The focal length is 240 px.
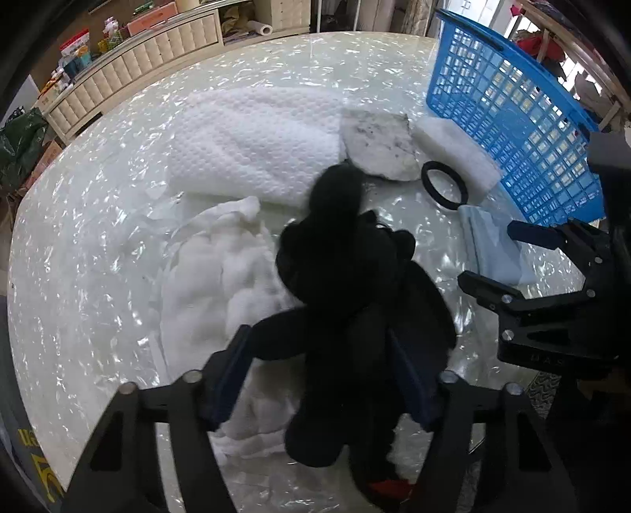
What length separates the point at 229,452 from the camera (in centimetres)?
10.5

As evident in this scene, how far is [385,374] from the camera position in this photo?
0.090 metres

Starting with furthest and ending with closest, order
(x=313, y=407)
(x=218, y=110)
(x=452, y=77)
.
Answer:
(x=452, y=77) → (x=218, y=110) → (x=313, y=407)

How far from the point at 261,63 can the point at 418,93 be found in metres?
0.208

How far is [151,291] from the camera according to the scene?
0.457 feet

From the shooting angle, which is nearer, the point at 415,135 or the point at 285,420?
the point at 285,420

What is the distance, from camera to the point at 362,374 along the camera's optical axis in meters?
0.089

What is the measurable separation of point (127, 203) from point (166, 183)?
0.044 meters

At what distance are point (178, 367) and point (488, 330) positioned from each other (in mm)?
209

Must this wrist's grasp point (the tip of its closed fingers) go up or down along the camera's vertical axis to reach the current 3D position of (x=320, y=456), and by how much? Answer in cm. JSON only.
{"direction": "down", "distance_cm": 4.8}

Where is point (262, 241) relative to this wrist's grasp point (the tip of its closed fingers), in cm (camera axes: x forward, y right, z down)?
(0.7, -3.2, -4.8)

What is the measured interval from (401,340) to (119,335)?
18.5 centimetres

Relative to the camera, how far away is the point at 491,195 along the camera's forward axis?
0.180 meters

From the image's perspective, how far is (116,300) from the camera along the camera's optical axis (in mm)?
134

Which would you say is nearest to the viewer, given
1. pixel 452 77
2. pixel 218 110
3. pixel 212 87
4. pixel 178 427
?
pixel 178 427

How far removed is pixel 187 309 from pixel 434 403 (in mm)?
121

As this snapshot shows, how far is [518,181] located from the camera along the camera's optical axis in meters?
0.162

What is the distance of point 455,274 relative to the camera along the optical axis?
0.156 m

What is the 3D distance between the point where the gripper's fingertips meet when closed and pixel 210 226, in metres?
0.086

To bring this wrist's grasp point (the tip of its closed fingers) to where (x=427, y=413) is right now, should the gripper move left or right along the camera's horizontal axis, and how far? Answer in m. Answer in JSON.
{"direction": "right", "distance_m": 0.034}

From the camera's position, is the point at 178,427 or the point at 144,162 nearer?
the point at 178,427

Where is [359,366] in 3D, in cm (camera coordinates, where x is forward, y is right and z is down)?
(8.9, 1.6, 4.0)

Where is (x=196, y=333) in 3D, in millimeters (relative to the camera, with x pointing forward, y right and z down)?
(111, -64, 35)

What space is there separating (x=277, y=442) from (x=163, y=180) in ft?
0.701

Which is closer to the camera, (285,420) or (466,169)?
(285,420)

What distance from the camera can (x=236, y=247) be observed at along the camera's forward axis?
0.132 metres

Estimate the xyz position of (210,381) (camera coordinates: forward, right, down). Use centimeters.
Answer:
(7.1, -3.8, 4.0)
